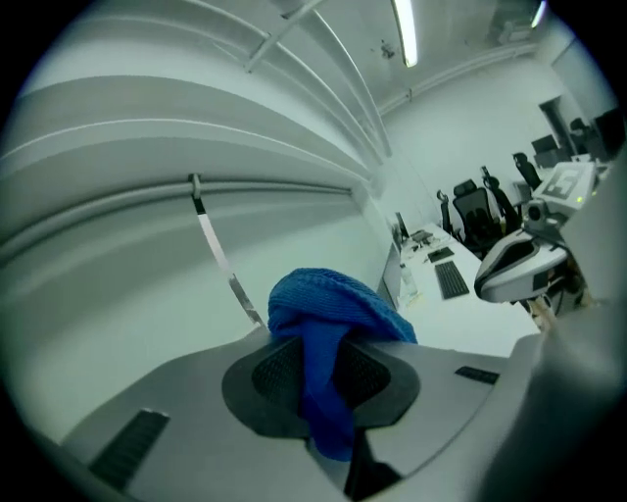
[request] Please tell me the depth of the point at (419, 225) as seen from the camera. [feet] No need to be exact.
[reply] 8 ft
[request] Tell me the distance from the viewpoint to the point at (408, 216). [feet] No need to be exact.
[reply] 8 ft
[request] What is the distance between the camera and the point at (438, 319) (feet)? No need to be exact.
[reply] 2 ft
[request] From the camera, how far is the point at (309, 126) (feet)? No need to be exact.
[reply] 3 ft
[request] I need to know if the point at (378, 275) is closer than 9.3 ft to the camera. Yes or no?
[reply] yes
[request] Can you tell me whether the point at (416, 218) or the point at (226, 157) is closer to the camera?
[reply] the point at (226, 157)
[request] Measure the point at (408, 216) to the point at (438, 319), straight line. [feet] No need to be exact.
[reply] 8 ft
